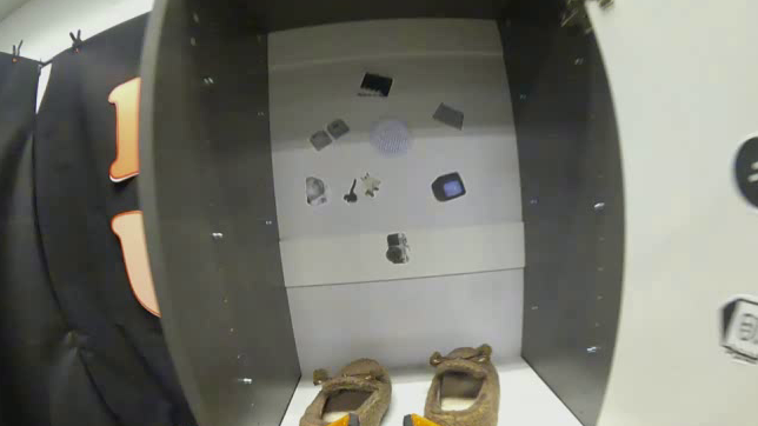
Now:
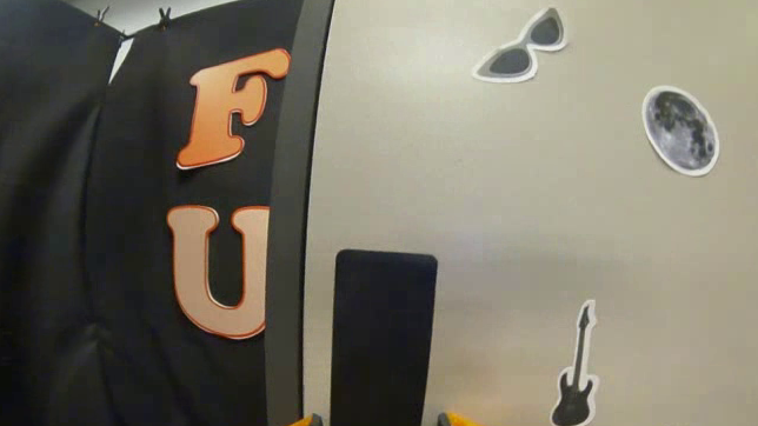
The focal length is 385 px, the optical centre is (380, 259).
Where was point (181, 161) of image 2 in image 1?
[114, 174]
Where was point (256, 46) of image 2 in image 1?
hidden
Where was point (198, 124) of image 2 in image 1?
[122, 138]
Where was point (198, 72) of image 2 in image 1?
[114, 89]
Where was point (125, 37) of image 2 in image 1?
[42, 64]
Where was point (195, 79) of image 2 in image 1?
[113, 96]
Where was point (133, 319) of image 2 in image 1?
[104, 324]
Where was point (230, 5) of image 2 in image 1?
[133, 13]
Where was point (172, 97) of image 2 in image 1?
[95, 115]
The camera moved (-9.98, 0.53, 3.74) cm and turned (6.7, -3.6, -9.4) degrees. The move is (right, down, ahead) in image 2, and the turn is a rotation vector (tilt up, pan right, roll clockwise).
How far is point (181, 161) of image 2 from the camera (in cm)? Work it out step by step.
Match in image 1: (114, 174)
Lens distortion: too large to triangulate
Depth: about 80.3 cm
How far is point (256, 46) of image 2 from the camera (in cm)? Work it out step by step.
Match in image 1: hidden, so can't triangulate
Depth: about 78.7 cm
